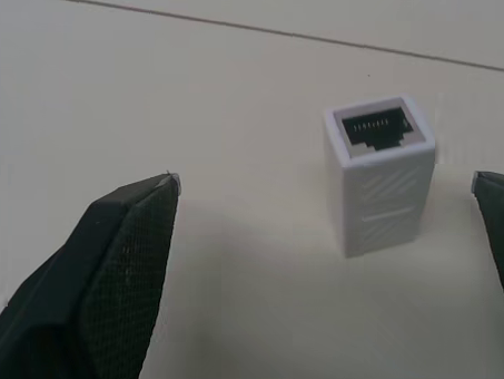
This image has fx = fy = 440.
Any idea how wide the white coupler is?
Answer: Maybe 21 mm.
